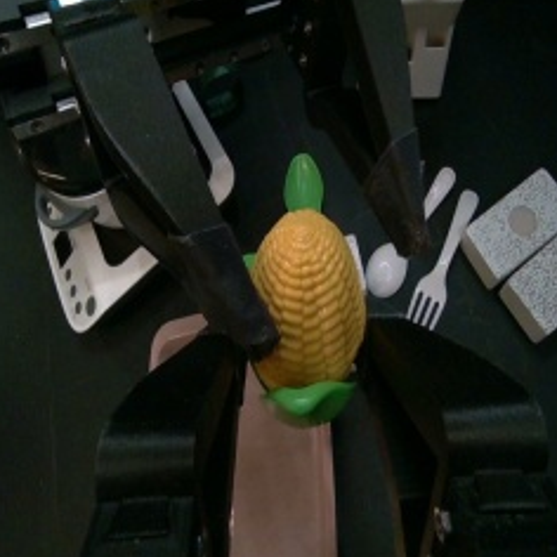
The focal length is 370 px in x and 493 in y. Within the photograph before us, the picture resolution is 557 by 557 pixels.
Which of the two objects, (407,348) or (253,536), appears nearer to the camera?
(407,348)

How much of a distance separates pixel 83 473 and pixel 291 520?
0.579 feet

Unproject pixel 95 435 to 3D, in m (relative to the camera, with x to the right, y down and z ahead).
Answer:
(-0.155, 0.100, 0.315)

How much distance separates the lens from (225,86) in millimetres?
356

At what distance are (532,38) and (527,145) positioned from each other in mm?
85

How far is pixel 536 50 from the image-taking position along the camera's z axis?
1.053 ft

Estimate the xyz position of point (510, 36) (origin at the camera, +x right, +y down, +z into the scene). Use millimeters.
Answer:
(212, -166, 330)

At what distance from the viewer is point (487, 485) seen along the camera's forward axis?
7.1cm

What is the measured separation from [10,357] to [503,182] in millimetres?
457

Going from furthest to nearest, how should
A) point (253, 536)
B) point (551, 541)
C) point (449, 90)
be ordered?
point (449, 90) > point (253, 536) > point (551, 541)

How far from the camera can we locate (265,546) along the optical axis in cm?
26.4

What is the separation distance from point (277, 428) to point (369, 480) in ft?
0.234

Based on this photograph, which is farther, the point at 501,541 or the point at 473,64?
the point at 473,64

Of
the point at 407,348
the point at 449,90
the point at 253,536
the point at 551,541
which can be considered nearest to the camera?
the point at 551,541

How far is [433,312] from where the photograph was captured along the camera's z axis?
0.924 ft

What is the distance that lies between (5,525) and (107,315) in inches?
6.07

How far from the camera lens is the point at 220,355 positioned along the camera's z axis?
10.1 centimetres

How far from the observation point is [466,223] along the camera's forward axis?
0.958ft

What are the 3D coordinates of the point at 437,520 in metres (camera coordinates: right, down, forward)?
(0.034, 0.038, 0.079)

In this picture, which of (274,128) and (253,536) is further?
(274,128)

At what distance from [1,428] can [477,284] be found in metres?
0.419

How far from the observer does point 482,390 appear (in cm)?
7.7

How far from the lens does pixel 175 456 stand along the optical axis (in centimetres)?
7.1
